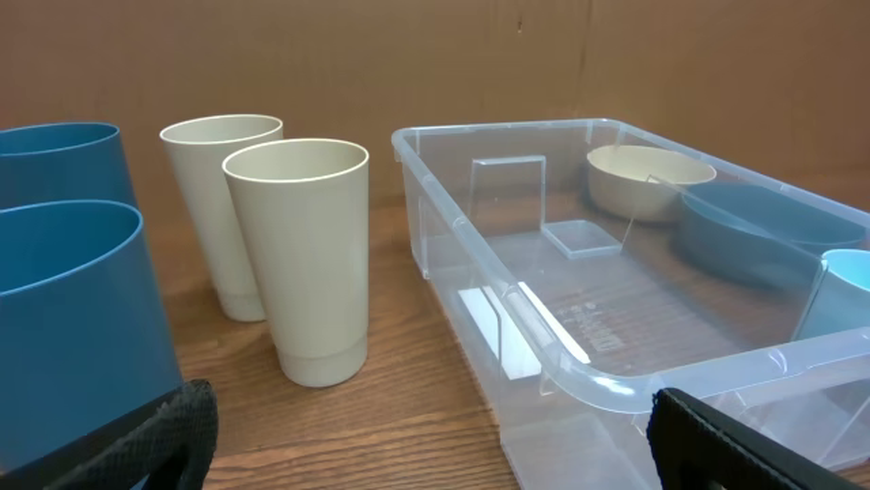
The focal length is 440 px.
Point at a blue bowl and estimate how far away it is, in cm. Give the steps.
Pixel: (753, 236)
Opposite edges: (749, 284), (782, 194)
Apparent span = √((782 - 749)² + (284 - 194)²) = 96 px
Physical span ≈ 7.9 cm
Depth = focal length × physical span / apparent span = 440 × 7.9 / 96 = 36.2 cm
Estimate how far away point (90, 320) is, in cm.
16.6
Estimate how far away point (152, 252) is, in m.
0.509
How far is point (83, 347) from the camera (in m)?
0.167
